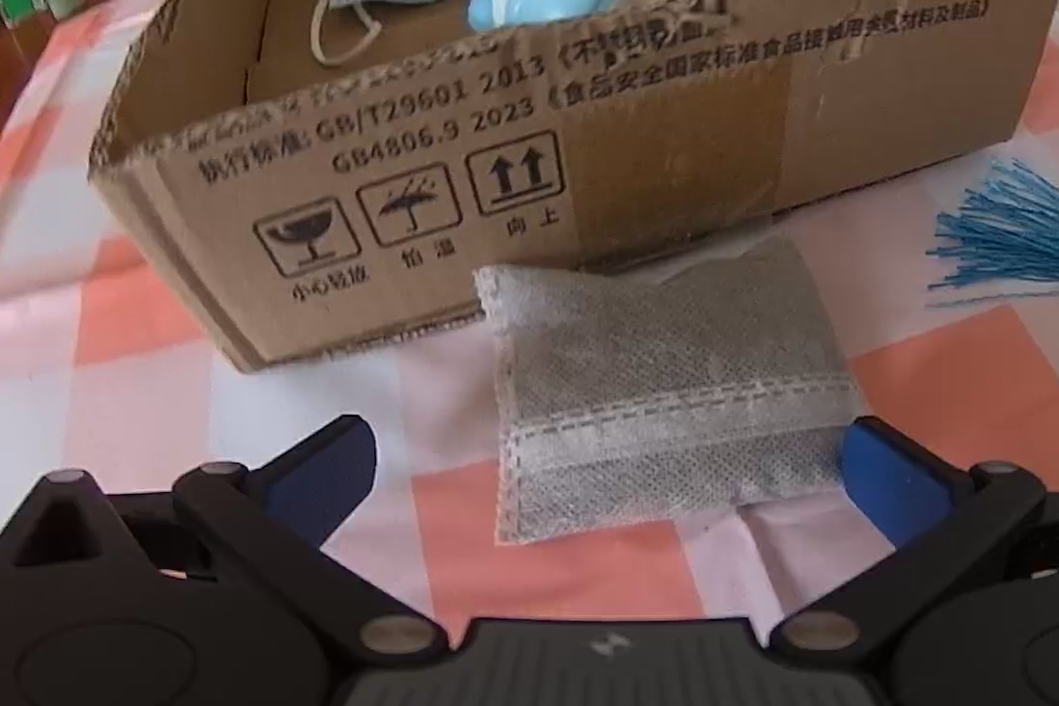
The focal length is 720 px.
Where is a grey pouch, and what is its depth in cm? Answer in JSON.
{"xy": [694, 390], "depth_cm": 14.7}
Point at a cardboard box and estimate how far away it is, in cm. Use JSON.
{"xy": [309, 211], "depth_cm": 14.0}
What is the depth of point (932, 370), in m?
0.166
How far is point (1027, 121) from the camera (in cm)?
22.6
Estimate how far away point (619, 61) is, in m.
0.141
